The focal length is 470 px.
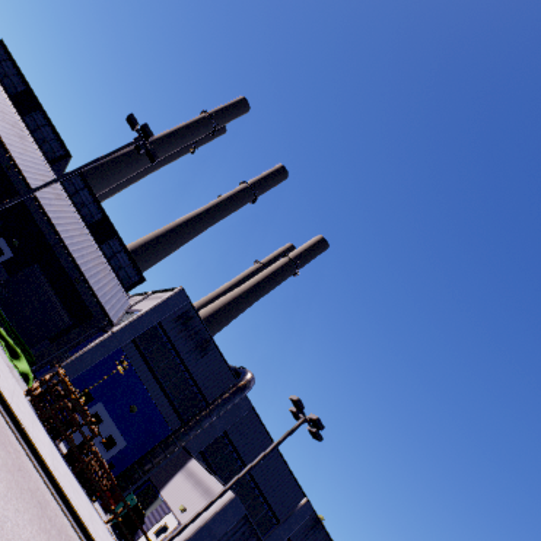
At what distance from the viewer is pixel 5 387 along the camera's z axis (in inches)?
576

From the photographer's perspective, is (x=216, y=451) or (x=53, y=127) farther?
(x=53, y=127)

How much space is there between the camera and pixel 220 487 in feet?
74.5

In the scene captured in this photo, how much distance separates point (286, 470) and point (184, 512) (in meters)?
10.7

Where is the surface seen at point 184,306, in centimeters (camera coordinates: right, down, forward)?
(-559, 222, 2919)

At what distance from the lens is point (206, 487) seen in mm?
23321

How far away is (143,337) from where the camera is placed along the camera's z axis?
28.0m

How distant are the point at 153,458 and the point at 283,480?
9.35m

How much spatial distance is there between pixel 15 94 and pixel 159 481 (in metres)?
30.6

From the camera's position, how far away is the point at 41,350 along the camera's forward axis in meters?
31.4

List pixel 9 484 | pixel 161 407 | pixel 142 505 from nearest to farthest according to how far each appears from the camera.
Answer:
1. pixel 9 484
2. pixel 142 505
3. pixel 161 407

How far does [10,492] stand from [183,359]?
19.4m

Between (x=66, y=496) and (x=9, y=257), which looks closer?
(x=66, y=496)

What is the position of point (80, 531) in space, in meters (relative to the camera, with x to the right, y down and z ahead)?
(-5.87, 7.92, 14.26)

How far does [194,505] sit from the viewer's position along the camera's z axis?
22.4 metres

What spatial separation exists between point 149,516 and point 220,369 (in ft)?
30.4

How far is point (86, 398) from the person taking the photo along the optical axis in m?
25.9

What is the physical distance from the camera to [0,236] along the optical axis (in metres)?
30.7

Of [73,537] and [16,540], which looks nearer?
[16,540]

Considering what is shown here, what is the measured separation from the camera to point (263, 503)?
101ft

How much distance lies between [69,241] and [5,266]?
6.60 metres

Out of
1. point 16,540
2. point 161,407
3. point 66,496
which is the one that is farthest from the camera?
point 161,407

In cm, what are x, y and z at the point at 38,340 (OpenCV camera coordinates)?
(-1654, 491, 3170)
